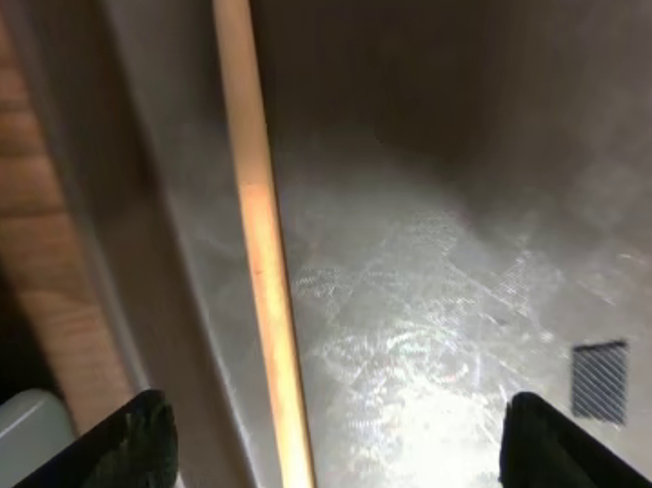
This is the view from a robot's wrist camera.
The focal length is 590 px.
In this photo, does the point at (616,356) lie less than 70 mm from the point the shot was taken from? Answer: No
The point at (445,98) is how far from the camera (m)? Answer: 0.115 m
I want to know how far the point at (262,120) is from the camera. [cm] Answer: 11.9 cm
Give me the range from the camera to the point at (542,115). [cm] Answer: 11.5 cm
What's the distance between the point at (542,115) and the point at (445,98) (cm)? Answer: 1.9 cm
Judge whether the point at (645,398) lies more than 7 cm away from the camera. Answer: Yes
